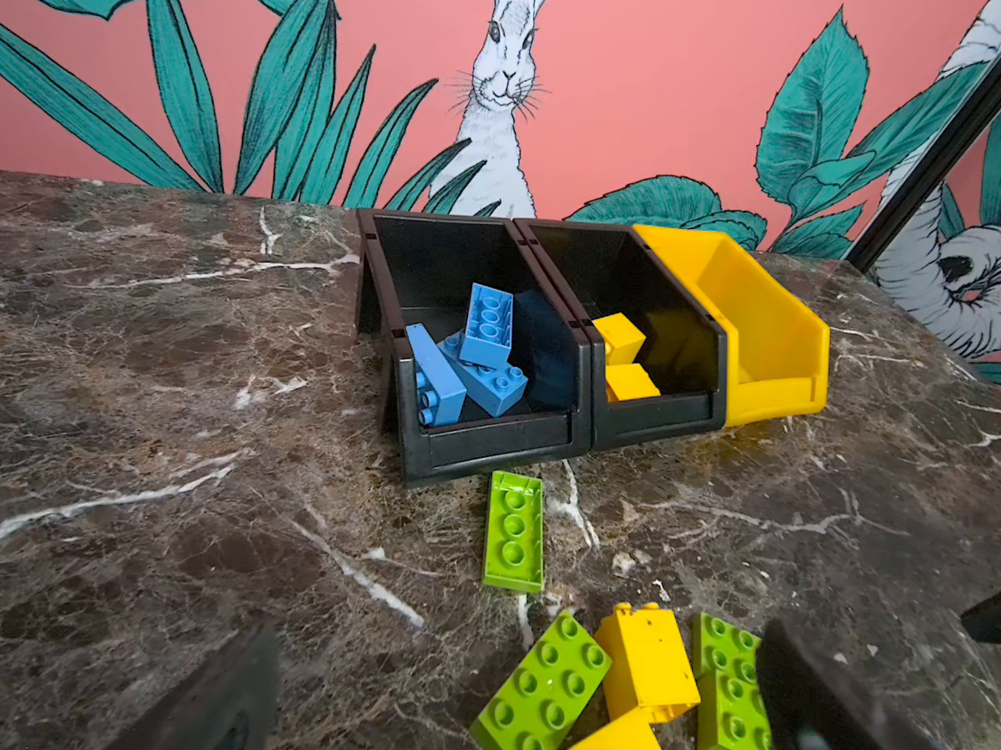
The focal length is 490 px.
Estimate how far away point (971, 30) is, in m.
0.61
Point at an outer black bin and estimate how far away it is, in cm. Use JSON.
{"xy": [427, 256], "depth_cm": 37.7}
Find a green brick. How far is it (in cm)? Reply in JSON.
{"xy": [523, 722], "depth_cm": 20.8}
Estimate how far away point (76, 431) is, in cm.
26.3
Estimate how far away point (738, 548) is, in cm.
32.8
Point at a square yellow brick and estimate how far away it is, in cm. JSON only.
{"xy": [650, 683], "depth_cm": 22.1}
